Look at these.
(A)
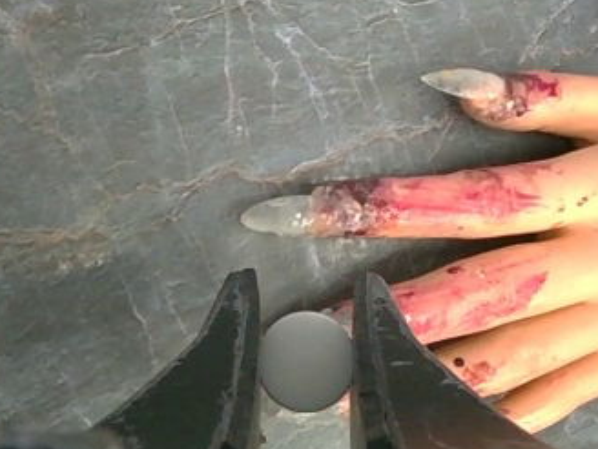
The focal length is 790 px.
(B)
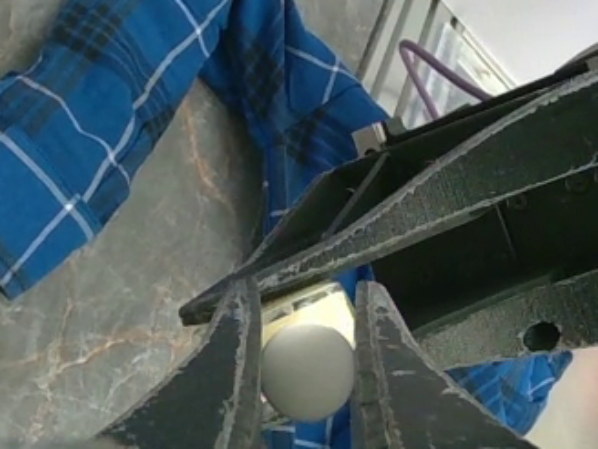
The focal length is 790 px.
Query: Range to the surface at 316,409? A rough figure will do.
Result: around 12 cm
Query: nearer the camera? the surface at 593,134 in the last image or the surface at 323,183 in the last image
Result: the surface at 593,134 in the last image
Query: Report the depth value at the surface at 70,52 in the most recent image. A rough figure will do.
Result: around 41 cm
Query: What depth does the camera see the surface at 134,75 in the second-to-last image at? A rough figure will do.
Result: around 17 cm
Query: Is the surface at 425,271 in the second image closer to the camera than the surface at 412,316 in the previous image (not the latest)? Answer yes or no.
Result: no
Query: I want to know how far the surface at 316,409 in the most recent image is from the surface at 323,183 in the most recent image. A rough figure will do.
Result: around 11 cm
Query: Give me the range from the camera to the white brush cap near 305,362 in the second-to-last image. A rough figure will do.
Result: around 12 cm
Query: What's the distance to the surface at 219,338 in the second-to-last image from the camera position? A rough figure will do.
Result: around 11 cm
